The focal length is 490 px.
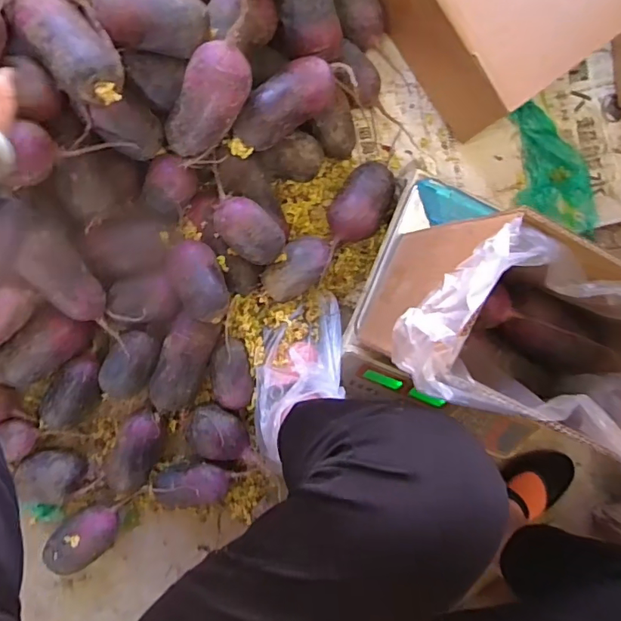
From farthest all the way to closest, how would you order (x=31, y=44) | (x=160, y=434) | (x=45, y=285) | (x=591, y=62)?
(x=591, y=62)
(x=160, y=434)
(x=45, y=285)
(x=31, y=44)

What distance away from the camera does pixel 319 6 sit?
22.13 inches

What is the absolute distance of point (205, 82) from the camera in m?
0.506

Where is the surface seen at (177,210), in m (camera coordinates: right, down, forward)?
(-0.166, -0.125, 0.610)

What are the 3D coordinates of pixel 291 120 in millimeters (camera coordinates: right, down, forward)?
(-22, -225, 580)

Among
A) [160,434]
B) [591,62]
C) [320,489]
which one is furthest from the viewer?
[591,62]

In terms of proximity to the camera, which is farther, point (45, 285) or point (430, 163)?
point (430, 163)

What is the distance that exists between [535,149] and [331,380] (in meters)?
0.455

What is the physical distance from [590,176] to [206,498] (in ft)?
2.372

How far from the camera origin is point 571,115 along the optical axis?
0.734 meters

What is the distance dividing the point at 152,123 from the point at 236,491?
499mm

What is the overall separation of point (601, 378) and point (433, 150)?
0.379 meters

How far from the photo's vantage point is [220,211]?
0.576 m

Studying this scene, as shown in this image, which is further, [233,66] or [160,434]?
[160,434]

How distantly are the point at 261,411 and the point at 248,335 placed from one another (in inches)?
4.03

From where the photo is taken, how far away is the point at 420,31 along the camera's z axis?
2.090 feet

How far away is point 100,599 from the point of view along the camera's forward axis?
2.288 ft

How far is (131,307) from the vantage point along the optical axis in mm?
620

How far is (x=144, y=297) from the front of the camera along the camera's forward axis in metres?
0.620

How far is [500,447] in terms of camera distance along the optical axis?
2.360 ft

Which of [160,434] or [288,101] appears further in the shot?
[160,434]

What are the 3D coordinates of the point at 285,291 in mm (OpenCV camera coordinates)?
(-31, -24, 626)

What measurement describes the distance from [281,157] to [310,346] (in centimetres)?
24.8
